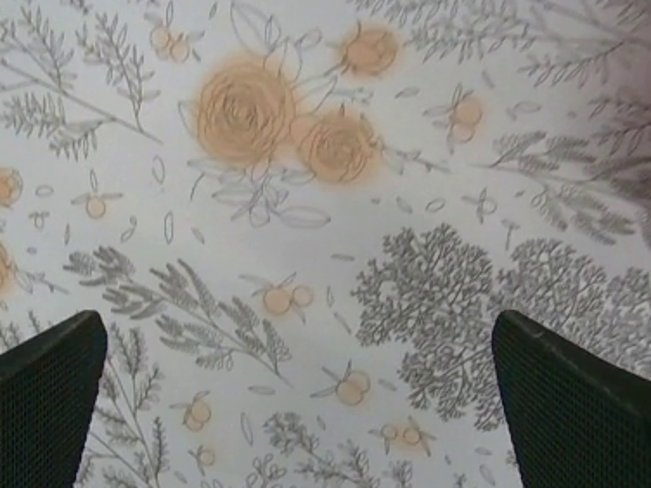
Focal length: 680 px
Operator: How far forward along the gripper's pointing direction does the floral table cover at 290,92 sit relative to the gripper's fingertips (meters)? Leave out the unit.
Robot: 0.140
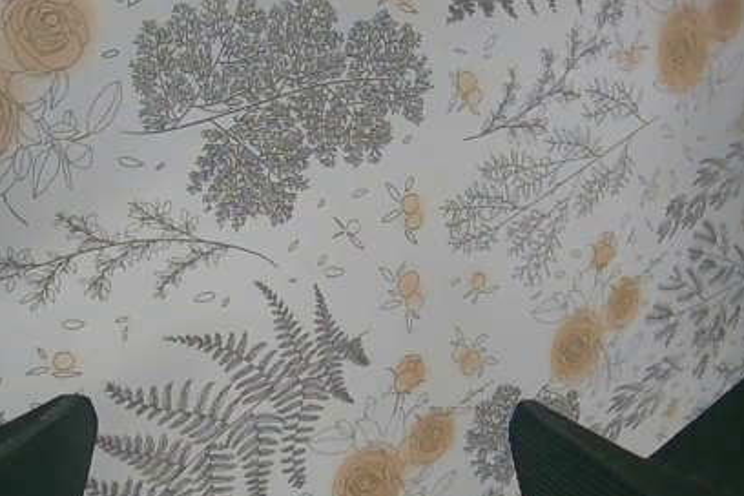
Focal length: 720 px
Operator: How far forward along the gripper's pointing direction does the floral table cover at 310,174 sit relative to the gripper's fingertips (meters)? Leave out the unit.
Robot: 0.155
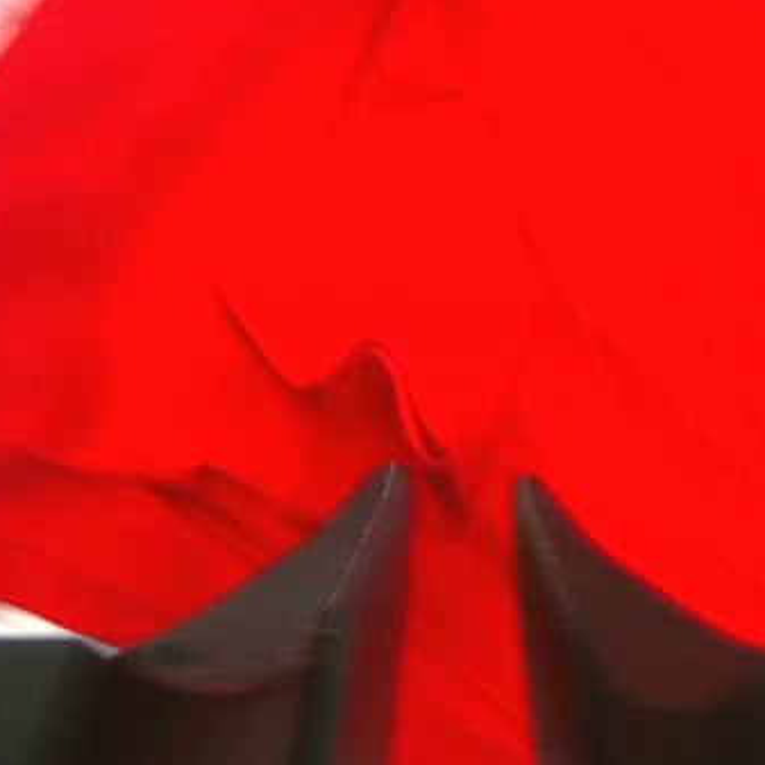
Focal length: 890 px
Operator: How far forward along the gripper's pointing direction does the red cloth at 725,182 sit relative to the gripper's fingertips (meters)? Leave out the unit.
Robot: 0.157
